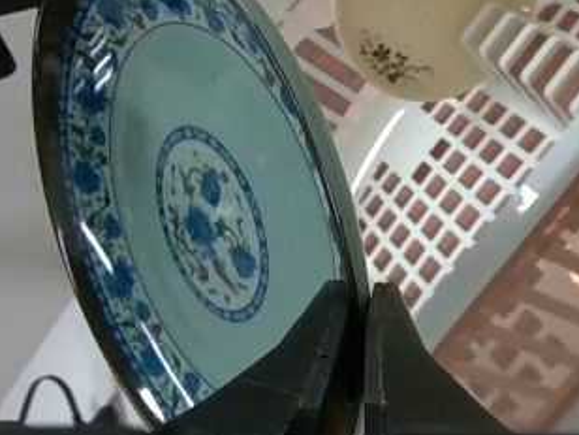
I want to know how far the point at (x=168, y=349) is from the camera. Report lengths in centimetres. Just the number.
22.6
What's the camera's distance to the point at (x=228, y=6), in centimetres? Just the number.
14.8
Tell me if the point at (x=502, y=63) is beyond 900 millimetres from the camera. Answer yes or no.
no
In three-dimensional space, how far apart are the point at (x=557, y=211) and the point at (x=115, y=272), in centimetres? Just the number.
15.3
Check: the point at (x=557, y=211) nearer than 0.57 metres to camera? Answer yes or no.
yes
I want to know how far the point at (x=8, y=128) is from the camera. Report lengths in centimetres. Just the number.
79.3
